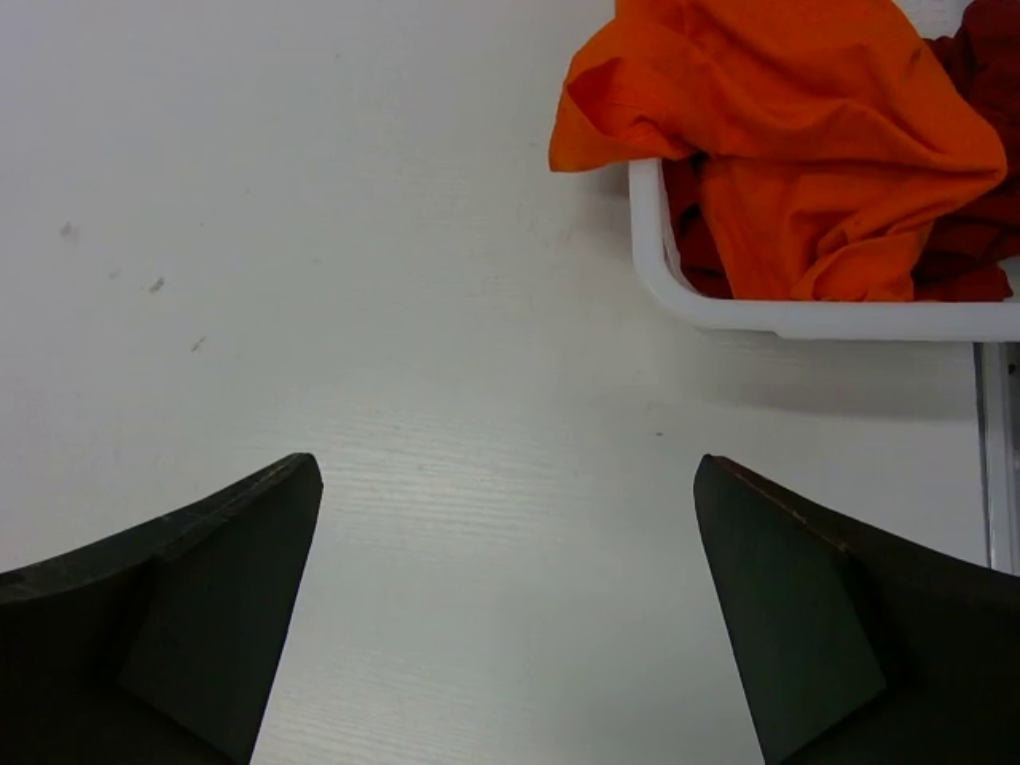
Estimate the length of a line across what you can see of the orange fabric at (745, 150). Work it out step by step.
Real size ≈ 19.3 cm
Edges: (550, 150), (1001, 150)
Size in the image = 1001 - 550 = 451 px
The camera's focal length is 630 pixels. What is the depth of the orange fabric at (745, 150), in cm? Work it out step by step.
Distance from the camera = focal length × real size / size in the image = 630 × 19.3 / 451 = 27.0 cm
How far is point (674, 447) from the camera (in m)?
0.364
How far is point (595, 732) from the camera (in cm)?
32.6
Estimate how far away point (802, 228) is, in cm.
32.0
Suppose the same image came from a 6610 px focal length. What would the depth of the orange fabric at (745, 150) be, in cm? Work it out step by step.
Distance from the camera = focal length × real size / size in the image = 6610 × 19.3 / 451 = 282.9 cm
